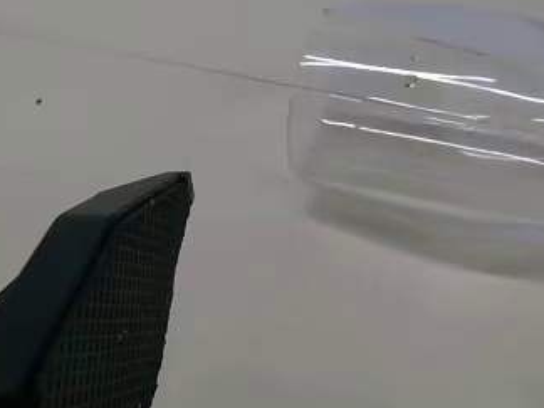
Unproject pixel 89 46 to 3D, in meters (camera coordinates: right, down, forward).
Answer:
(-0.087, -0.076, 0.322)

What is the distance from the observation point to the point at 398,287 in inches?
7.85

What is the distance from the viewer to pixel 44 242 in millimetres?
76

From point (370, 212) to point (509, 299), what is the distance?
0.180 ft

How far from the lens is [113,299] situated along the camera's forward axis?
2.96 inches

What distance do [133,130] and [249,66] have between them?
0.065 m

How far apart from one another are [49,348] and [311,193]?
0.173 metres

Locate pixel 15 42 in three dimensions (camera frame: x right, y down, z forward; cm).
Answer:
(-12.3, -7.8, 32.7)

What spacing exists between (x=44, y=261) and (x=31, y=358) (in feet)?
0.043

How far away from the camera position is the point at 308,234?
0.716 feet

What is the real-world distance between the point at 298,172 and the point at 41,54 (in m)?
0.152

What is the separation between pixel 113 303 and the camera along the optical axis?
75mm

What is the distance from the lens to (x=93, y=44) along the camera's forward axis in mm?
324

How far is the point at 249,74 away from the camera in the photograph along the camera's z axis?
296mm

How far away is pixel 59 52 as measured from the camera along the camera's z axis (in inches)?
12.53

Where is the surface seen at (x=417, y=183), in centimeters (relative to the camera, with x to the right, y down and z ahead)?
(4.9, -0.7, 22.4)

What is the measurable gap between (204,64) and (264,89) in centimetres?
3.8

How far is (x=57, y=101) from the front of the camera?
0.284 meters
